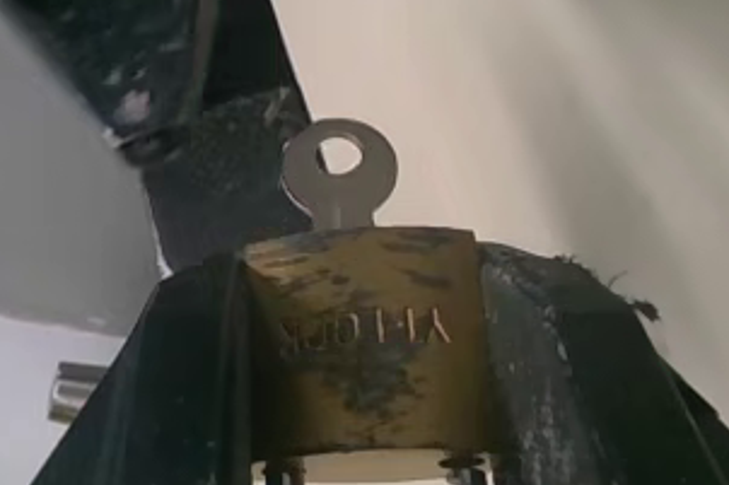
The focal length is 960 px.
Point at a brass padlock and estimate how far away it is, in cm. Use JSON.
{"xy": [360, 346], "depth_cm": 8.8}
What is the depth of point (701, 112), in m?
0.18
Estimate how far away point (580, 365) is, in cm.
6.9
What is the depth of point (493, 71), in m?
0.27
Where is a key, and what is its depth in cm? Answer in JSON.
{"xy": [339, 179], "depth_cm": 10.4}
